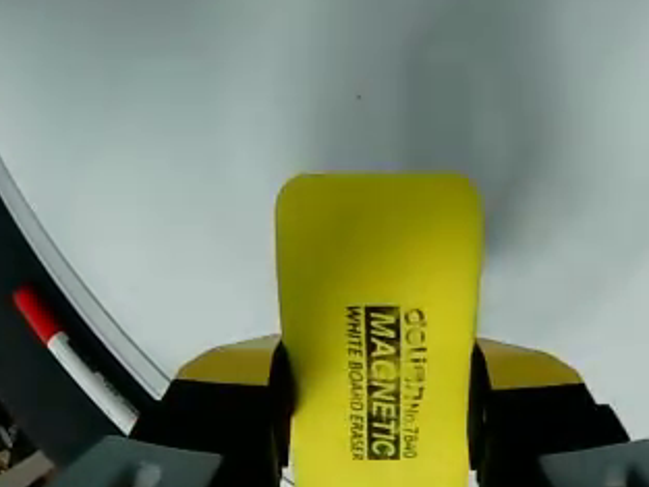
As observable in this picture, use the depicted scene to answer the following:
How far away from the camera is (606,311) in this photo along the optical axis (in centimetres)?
15.1

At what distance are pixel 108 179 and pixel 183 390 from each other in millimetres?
139

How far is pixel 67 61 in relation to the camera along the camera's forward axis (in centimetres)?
19.1

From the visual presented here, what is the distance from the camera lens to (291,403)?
0.350 feet

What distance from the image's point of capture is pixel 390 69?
0.155 metres

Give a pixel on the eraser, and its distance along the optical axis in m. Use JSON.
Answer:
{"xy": [380, 355], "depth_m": 0.103}

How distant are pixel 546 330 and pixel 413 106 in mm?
104

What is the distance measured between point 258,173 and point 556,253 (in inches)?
4.82

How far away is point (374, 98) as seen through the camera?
0.158m

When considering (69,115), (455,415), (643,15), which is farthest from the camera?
(69,115)

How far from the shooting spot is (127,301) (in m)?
0.200

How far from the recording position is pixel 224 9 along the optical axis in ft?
0.545

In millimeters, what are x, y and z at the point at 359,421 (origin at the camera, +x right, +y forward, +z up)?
(8, 106, -46)

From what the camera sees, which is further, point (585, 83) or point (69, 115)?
point (69, 115)

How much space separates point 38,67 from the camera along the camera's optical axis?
7.76 inches

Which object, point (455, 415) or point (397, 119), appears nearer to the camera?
point (455, 415)

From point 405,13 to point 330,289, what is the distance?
11.3cm

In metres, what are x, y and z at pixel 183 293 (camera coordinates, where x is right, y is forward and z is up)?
(-0.064, 0.191, -0.024)
